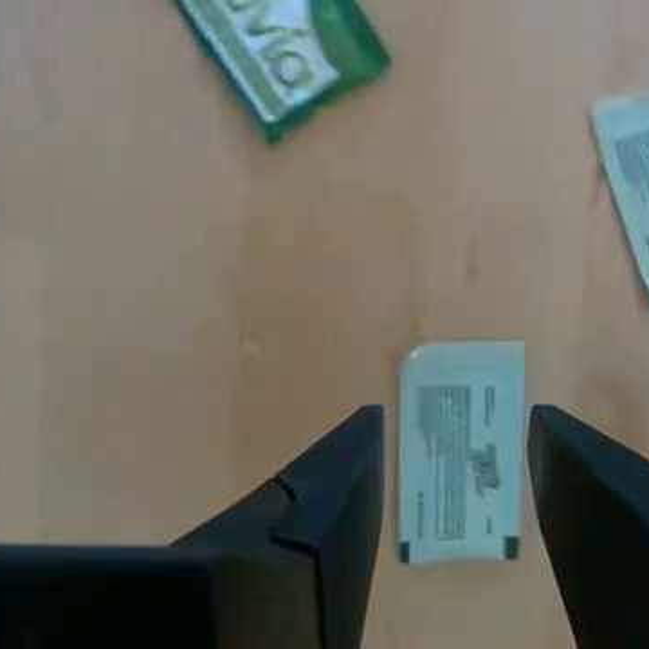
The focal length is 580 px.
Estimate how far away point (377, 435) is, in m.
0.091
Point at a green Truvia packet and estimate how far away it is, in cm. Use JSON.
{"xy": [298, 53], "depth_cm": 14.5}
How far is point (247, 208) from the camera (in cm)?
14.7
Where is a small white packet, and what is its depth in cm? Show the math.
Location: (462, 377)
Edges: (462, 343), (462, 557)
Size in the image = 557 - 343 = 214 px
Actual size ≈ 6.1 cm
Distance from the camera = focal length * actual size / size in the image = 580 * 6.1 / 214 = 16.5 cm
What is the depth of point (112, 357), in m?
0.142
